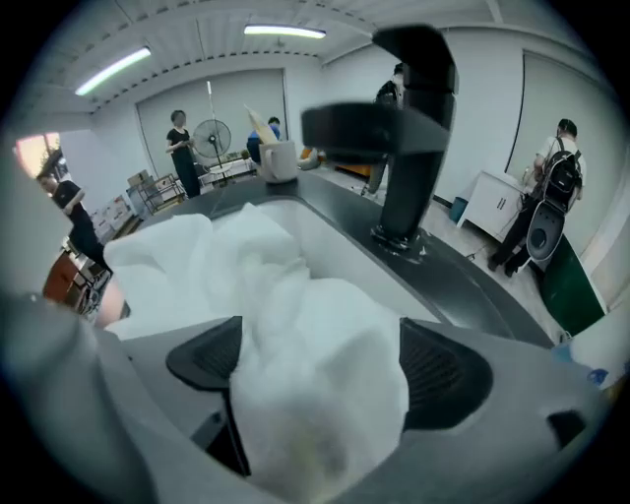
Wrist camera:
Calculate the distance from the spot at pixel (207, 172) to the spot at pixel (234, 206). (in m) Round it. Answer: 3.0 meters.
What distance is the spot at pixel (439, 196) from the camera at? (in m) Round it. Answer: 1.9 meters.
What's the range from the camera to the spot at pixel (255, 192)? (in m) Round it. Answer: 0.3 meters.
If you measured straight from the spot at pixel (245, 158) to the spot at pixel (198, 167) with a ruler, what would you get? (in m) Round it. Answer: 1.4 meters.
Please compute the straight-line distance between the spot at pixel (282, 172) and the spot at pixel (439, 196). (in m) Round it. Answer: 2.7 meters.
